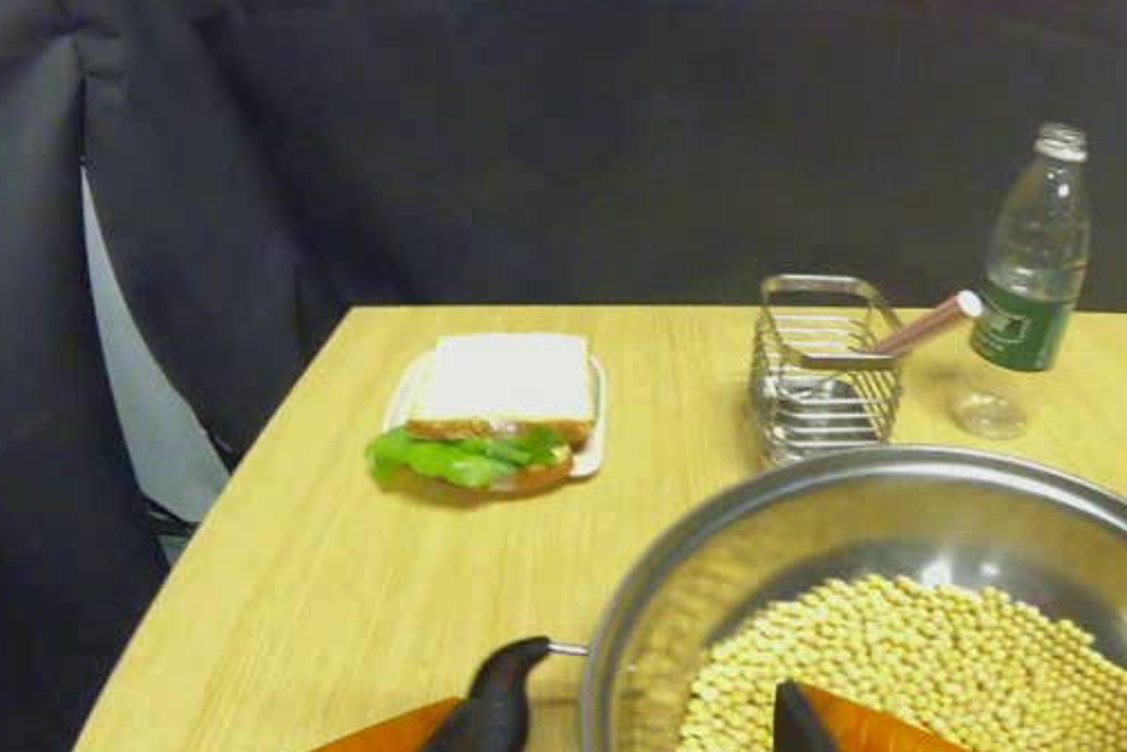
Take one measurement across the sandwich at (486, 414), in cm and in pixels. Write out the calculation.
True size: about 10.4 cm
Opposite edges: (405, 414), (593, 414)
Size in pixels = 593 - 405 = 188 px
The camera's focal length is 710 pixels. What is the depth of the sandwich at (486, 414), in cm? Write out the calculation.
Distance = focal length * true size / size in pixels = 710 * 10.4 / 188 = 39.3 cm
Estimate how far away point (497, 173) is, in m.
0.644
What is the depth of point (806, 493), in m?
0.296
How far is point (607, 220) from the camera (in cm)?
67.0
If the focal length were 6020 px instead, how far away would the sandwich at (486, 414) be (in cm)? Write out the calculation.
Distance = focal length * true size / size in pixels = 6020 * 10.4 / 188 = 333.0 cm
